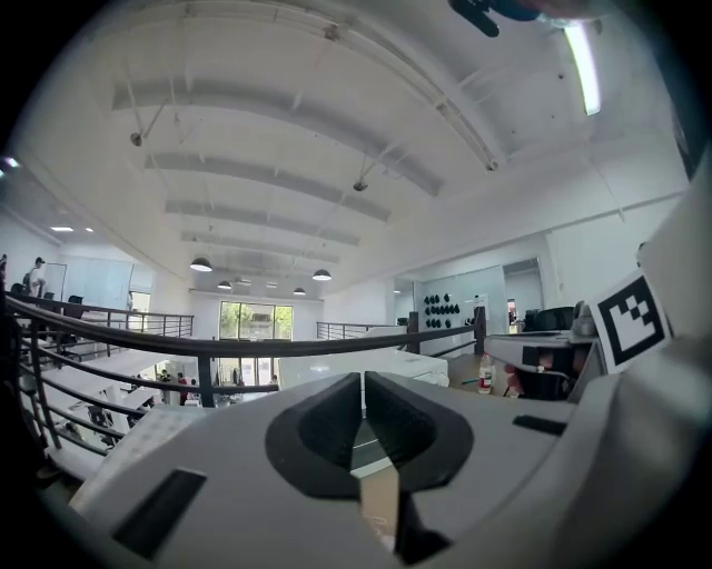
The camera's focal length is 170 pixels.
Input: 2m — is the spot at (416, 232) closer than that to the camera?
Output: no
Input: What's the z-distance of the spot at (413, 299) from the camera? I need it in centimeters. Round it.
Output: 505
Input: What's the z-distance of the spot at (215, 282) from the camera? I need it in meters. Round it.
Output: 4.88
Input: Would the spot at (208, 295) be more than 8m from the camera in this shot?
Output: no
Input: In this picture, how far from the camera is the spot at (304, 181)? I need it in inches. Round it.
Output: 111
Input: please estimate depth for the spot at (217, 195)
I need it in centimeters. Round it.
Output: 275
